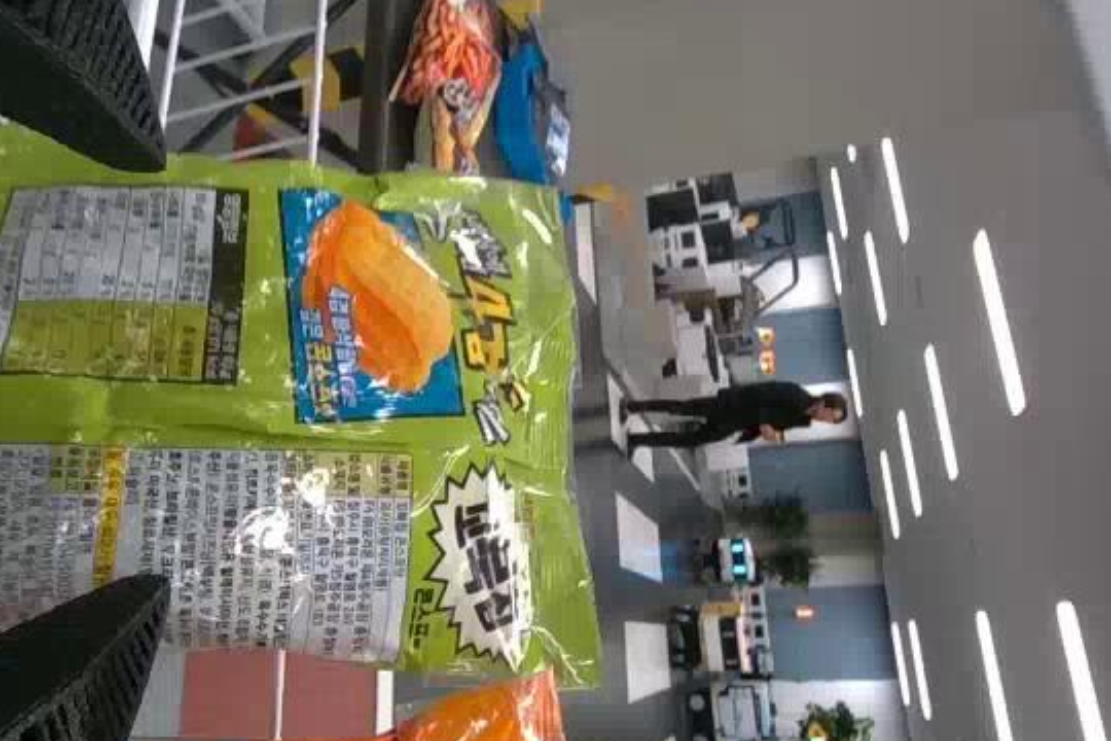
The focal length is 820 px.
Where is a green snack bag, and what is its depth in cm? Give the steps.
Location: (276, 383)
Endpoints: (194, 645), (223, 163)
Span in pixels = sqrt((223 - 194)**2 + (645 - 163)**2) = 483 px
True span ~ 13.1 cm
Depth = focal length * true span / span in pixels = 820 * 13.1 / 483 = 22.2 cm
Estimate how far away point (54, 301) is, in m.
0.21
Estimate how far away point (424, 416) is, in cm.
22.6
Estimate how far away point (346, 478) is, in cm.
21.4
